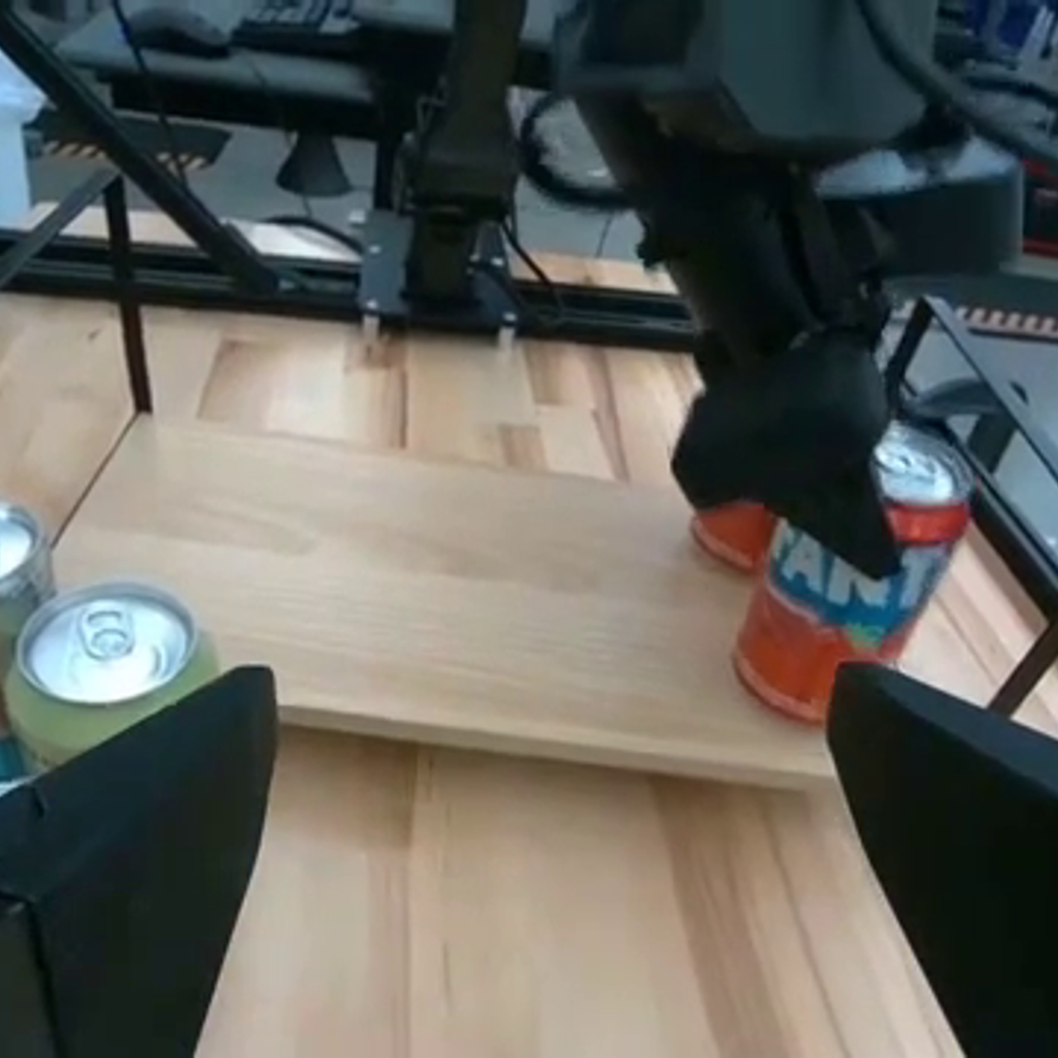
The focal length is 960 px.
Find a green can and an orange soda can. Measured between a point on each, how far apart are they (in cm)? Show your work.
Green can: pixel (113, 642), depth ≈ 30.2 cm
Orange soda can: pixel (733, 530), depth ≈ 47.4 cm
Difference in the image plane ≈ 24.6 cm
Depth difference = 47.4 - 30.2 = 17.2 cm
Straight-line distance = √(difference in the image plane² + depth difference²) = √(24.6² + 17.2²) = 30.0 cm
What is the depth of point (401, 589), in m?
0.450
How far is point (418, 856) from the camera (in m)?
0.390
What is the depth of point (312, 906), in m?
0.366
